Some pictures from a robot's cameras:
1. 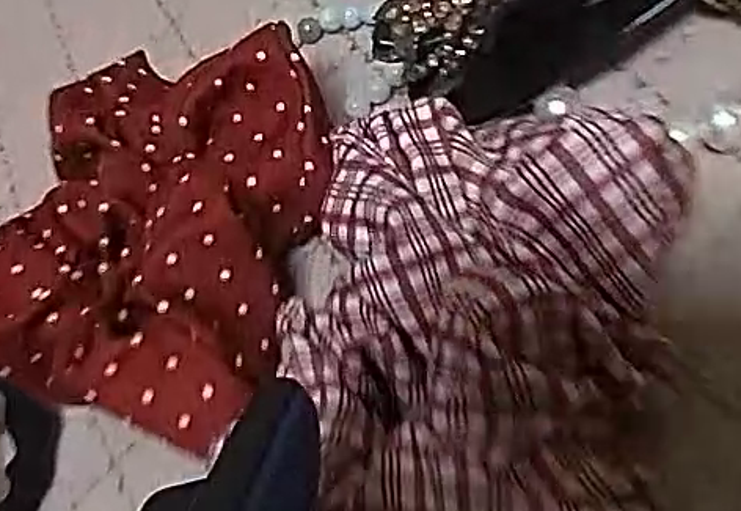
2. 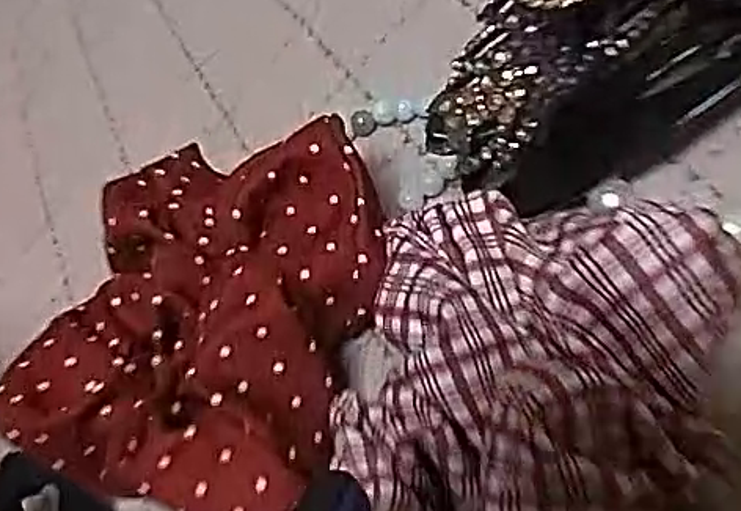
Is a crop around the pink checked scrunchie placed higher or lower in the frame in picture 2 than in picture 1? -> Lower
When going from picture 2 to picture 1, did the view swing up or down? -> Down
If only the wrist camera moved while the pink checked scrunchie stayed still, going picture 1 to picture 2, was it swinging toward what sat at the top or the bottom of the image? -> The top
